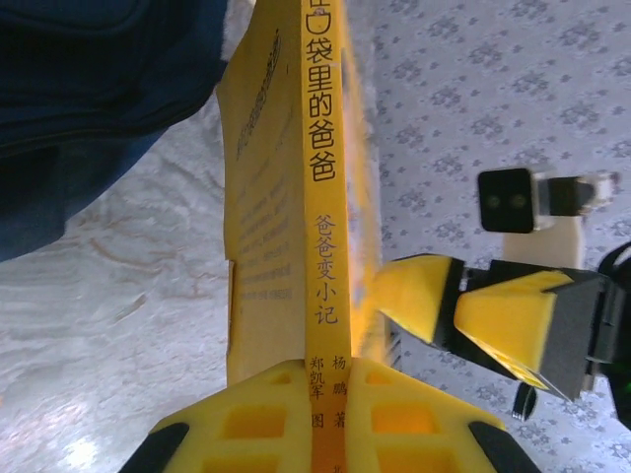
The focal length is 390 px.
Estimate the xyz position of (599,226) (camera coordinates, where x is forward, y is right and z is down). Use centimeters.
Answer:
(56.2, 41.1, -1.6)

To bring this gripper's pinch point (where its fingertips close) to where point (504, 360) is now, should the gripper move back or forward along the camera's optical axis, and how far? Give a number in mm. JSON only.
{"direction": "forward", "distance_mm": 79}

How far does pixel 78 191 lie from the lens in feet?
0.565

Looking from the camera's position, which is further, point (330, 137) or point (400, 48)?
point (400, 48)

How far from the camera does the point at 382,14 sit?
26.41 inches

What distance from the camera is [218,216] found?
0.307 metres

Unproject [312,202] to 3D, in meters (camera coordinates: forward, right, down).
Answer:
(0.089, -0.002, -0.008)

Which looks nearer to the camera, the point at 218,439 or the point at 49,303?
the point at 218,439

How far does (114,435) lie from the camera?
22.9 centimetres

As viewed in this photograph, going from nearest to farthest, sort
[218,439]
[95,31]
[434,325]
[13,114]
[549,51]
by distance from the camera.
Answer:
1. [218,439]
2. [13,114]
3. [95,31]
4. [434,325]
5. [549,51]

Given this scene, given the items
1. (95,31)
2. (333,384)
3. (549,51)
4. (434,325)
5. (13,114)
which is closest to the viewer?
(333,384)

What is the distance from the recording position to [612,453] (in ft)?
1.809

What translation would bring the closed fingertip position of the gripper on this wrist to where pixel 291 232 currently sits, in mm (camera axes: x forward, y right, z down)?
(9, -9, -36)

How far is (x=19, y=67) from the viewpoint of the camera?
137 millimetres

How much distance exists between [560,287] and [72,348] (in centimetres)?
24.7

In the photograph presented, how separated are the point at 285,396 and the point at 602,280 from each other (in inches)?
7.19

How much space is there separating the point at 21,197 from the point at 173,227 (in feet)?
0.451

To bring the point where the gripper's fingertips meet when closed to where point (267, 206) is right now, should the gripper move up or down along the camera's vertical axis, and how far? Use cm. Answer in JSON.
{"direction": "up", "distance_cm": 4.5}

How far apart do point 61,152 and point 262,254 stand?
8.8 cm

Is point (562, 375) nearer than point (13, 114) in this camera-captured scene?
No

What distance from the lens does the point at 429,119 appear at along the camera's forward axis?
2.145 ft

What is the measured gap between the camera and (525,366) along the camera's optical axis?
0.161 metres

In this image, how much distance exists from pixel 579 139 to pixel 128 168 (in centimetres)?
61.1

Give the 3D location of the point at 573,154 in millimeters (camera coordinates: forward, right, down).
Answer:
(568, 375, -123)

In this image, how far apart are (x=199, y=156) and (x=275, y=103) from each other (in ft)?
0.624

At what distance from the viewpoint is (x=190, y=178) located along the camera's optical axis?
0.282 m

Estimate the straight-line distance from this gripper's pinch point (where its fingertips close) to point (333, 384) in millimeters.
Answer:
14
